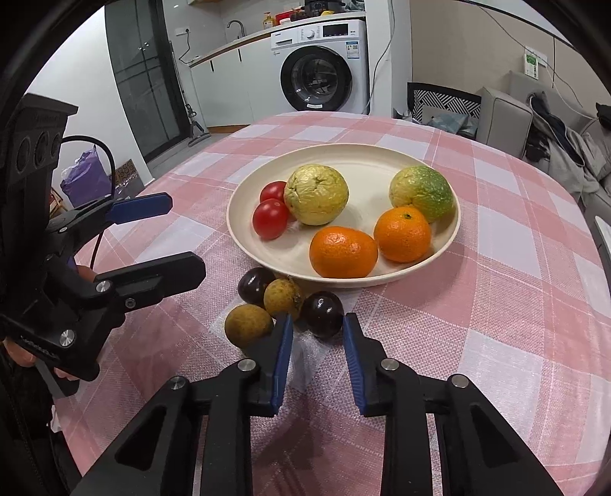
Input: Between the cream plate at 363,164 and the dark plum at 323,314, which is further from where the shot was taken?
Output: the cream plate
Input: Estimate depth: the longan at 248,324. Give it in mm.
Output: 118 mm
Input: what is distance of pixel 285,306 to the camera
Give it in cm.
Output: 12.7 cm
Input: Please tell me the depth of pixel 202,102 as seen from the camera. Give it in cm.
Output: 173.5 cm
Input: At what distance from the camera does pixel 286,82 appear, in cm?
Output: 112.9 cm
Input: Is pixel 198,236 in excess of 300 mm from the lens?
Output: nope
